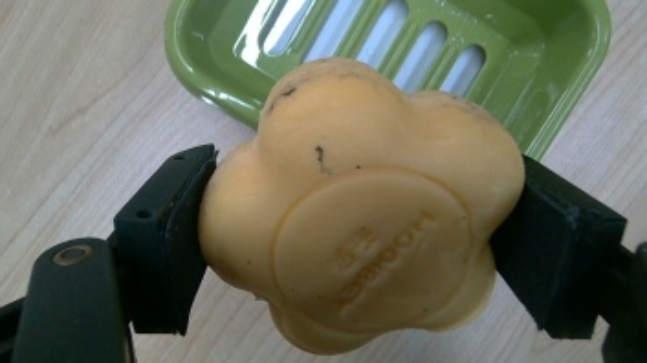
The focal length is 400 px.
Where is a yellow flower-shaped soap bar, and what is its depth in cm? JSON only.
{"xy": [356, 204], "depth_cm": 6.6}
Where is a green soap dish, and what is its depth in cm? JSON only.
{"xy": [475, 21], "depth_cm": 14.8}
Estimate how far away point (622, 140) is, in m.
0.160
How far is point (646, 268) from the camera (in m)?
0.061
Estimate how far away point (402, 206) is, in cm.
6.6
